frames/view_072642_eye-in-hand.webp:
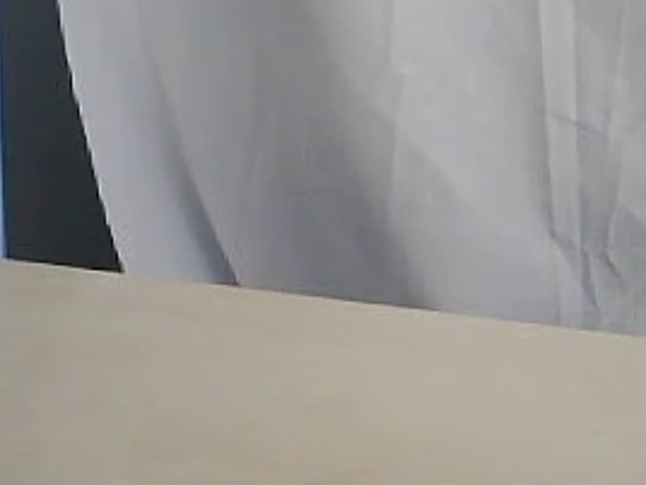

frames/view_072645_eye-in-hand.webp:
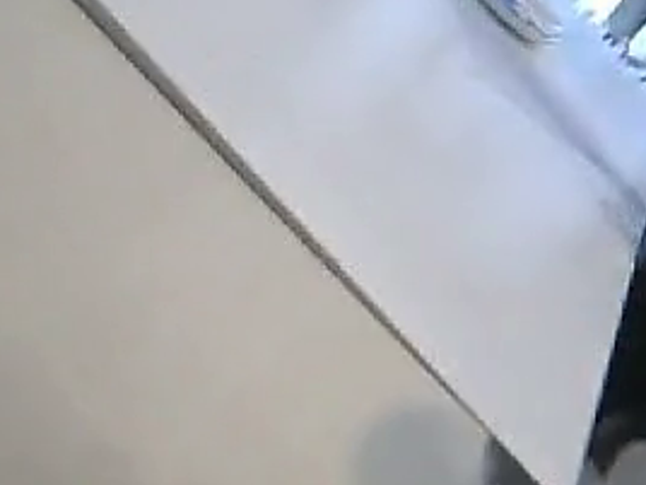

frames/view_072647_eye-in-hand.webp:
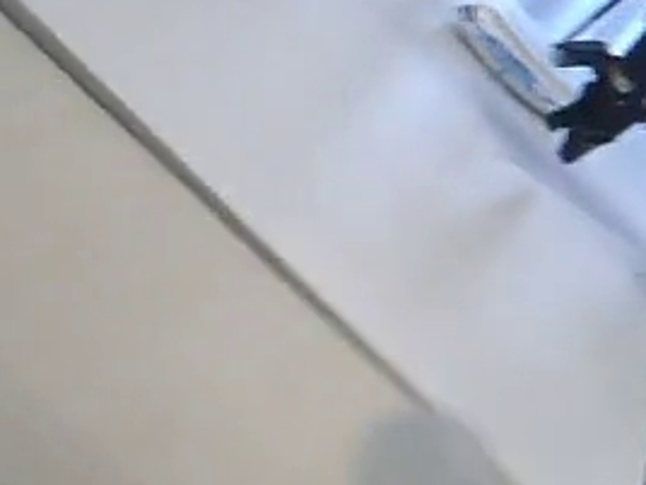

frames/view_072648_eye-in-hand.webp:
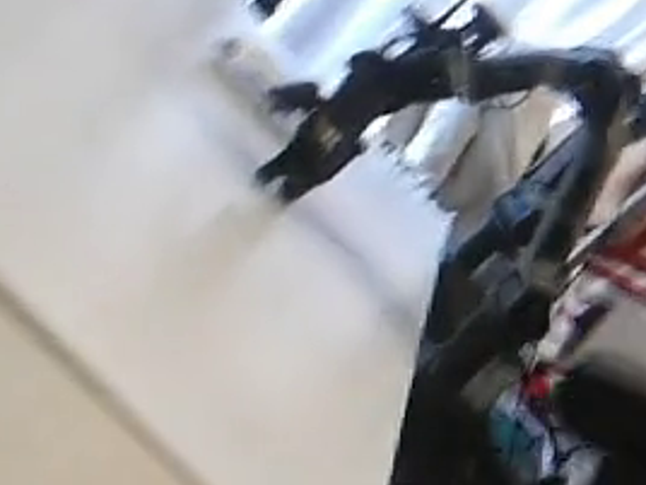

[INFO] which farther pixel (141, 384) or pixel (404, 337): pixel (404, 337)
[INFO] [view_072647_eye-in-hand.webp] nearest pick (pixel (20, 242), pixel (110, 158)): pixel (20, 242)
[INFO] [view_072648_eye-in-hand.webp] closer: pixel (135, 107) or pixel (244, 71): pixel (135, 107)
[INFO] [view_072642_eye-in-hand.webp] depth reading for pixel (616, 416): 59.1 centimetres
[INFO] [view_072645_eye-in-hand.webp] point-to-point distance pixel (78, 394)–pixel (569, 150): 105.4 centimetres
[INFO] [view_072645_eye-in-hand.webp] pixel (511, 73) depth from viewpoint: 157.0 centimetres
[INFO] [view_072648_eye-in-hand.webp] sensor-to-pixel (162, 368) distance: 94.3 centimetres
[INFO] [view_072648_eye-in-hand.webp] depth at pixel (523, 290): 144.2 centimetres
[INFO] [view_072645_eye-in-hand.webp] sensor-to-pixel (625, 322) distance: 140.7 centimetres
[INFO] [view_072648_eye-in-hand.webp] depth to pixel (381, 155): 235.1 centimetres
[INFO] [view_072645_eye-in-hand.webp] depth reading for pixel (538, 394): 93.7 centimetres
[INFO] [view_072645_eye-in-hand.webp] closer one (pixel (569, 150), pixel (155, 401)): pixel (155, 401)
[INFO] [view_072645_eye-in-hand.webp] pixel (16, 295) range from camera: 59.6 centimetres
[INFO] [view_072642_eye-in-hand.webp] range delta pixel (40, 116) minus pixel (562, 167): 26.2 centimetres
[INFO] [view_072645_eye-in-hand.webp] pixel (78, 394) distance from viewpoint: 57.8 centimetres
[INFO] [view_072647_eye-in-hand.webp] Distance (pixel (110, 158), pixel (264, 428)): 23.1 centimetres
